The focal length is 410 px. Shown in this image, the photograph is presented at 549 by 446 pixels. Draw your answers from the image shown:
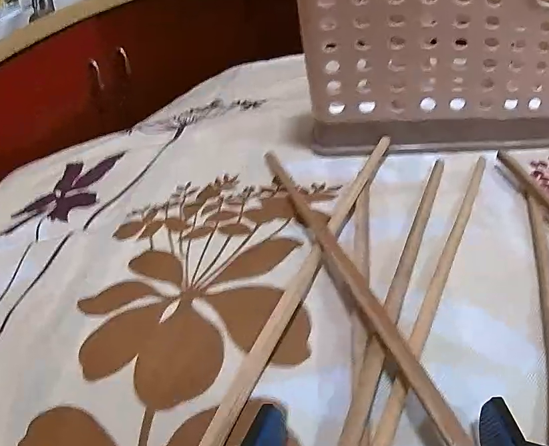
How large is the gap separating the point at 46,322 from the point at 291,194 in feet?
0.52

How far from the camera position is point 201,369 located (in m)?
0.15

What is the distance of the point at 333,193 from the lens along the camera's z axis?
0.755 ft

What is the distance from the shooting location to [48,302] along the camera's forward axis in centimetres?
21.6

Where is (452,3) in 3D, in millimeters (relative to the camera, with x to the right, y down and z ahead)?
(89, -130, 194)

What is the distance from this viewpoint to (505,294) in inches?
5.80

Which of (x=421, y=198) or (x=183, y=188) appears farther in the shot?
(x=183, y=188)

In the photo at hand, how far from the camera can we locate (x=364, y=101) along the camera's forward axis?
0.805 feet

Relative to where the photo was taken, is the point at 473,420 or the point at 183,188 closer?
the point at 473,420

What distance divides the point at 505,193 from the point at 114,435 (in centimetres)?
22.6

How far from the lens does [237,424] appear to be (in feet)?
0.42

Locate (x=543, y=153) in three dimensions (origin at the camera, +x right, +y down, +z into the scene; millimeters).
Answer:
(177, -56, 233)

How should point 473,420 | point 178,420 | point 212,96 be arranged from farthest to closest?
point 212,96
point 178,420
point 473,420

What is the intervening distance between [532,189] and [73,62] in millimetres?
755

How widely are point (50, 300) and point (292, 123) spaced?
21.9 cm

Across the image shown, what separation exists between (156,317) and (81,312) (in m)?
0.05

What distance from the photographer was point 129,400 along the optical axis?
148 mm

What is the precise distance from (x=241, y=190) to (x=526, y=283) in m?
0.17

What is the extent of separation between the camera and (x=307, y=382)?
0.450ft

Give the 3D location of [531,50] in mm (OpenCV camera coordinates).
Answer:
(146, -117, 203)

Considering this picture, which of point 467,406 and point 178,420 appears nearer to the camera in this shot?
point 467,406

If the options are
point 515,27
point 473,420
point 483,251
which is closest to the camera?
point 473,420

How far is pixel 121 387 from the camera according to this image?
6.06 inches
